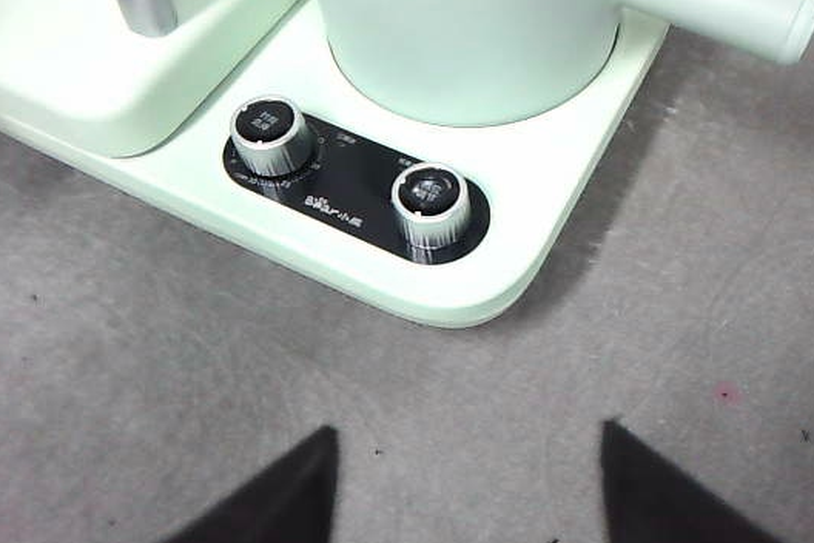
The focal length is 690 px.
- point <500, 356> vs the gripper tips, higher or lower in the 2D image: Higher
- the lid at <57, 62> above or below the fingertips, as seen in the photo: Above
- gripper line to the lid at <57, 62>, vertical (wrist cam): Up by 1.9 inches
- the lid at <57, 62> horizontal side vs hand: Left
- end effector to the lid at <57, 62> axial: 9.1 inches
